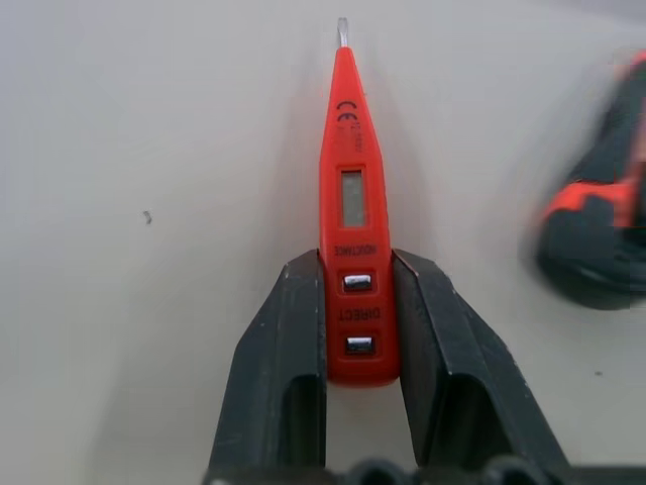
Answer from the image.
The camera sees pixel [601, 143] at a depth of 132 mm.
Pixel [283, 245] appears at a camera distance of 105 mm.
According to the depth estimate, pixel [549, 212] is 117 mm from the camera.
